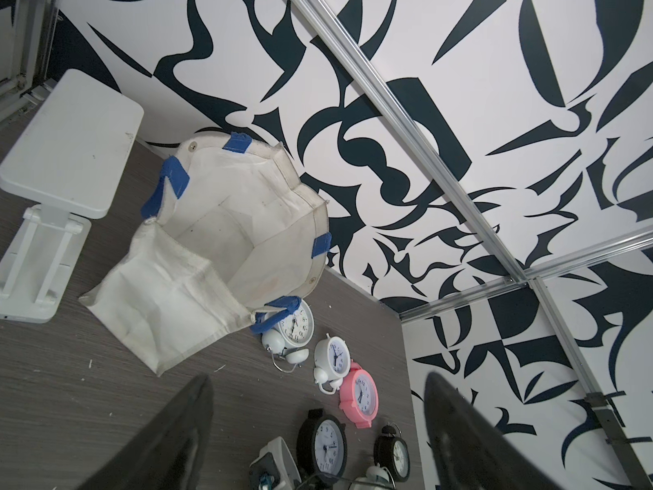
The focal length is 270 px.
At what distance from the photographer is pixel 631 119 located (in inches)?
20.64

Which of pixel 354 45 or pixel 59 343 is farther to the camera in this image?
pixel 354 45

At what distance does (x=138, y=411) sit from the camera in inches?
14.74

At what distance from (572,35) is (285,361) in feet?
2.391

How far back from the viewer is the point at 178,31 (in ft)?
1.387

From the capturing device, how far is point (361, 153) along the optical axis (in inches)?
23.38

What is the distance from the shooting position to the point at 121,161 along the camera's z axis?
243 millimetres

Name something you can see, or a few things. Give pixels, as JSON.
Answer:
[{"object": "canvas bag", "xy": [210, 255]}]

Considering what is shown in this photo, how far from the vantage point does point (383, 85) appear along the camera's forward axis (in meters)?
0.463

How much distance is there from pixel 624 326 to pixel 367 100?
791mm

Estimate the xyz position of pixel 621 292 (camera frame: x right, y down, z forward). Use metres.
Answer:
(0.734, 0.111, 0.727)

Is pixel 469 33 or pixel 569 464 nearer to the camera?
pixel 469 33

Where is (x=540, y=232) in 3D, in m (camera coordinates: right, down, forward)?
(0.564, -0.031, 0.757)

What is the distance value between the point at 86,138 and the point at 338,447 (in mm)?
610

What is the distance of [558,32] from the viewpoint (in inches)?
16.80

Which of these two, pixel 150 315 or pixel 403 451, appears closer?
pixel 150 315

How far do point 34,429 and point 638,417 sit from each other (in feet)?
3.449

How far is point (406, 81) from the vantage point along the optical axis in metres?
0.483
